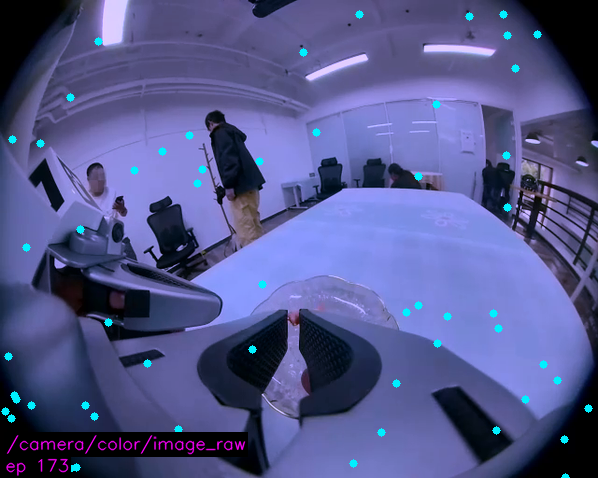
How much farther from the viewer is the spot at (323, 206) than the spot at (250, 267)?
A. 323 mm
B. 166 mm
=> A
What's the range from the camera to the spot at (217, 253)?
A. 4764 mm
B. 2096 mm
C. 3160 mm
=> B
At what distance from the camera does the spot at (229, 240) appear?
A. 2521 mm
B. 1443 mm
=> A
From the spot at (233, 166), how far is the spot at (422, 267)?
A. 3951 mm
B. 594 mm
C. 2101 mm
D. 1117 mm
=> D
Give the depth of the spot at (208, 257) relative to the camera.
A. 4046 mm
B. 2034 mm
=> B
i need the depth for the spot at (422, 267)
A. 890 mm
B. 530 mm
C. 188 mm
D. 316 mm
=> C
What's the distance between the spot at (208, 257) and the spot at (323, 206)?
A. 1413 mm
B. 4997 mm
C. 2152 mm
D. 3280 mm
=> C
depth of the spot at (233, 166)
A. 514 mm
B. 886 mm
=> B
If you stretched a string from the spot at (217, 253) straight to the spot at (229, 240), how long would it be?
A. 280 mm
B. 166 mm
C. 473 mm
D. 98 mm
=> C
